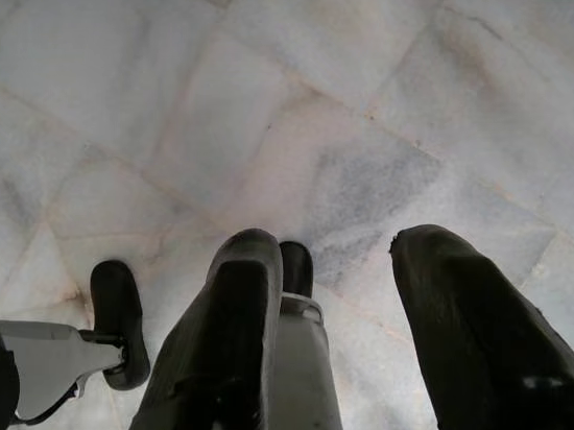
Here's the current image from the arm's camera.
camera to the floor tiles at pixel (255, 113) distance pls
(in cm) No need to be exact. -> Estimated at 65 centimeters.
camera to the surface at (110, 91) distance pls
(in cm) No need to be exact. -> Estimated at 67 centimeters.
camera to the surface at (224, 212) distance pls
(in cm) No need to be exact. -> Estimated at 65 centimeters.
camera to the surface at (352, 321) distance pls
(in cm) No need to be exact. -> Estimated at 64 centimeters.
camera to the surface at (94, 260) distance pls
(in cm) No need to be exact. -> Estimated at 67 centimeters.
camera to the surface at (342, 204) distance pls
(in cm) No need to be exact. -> Estimated at 64 centimeters.
